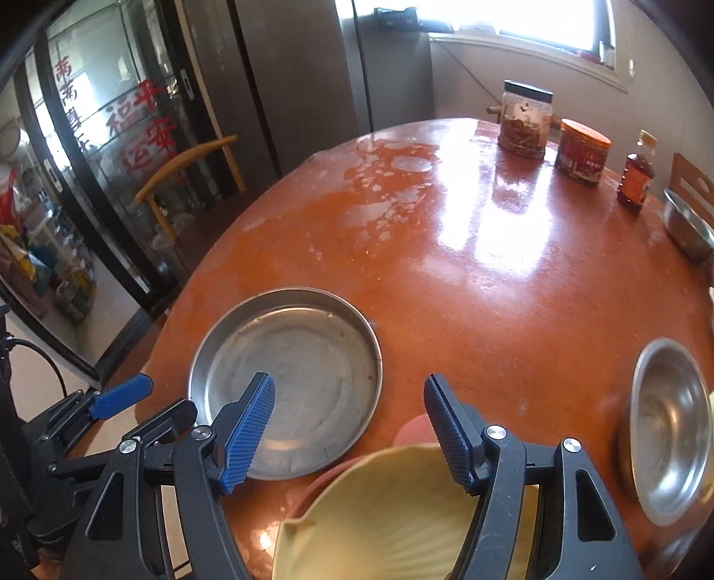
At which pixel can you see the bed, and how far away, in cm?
No bed visible.
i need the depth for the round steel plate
About 18.7 cm.
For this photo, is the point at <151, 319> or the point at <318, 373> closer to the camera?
The point at <318, 373>.
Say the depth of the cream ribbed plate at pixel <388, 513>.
About 11.2 cm.
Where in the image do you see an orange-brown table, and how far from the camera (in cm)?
<468, 250>, 24.2 cm
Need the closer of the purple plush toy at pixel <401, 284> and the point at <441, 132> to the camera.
Not in view.
